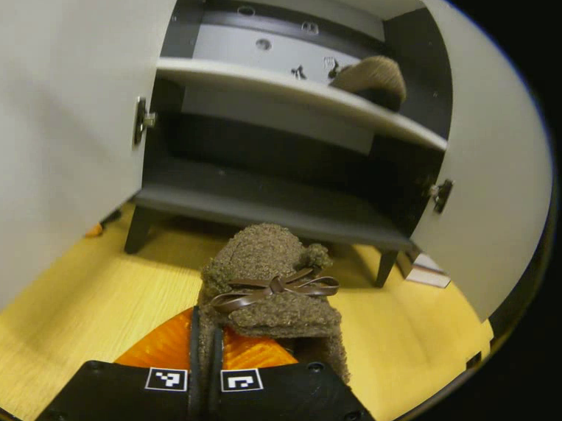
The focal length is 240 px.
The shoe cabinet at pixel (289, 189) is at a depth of forty-four centimetres.
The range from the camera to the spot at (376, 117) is twenty-seven centimetres.
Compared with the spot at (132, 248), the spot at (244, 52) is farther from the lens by fifteen centimetres.
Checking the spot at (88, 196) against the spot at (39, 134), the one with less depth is the spot at (39, 134).
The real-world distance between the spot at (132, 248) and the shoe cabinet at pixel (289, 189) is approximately thirty centimetres.
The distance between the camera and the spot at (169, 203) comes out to twenty-six centimetres.
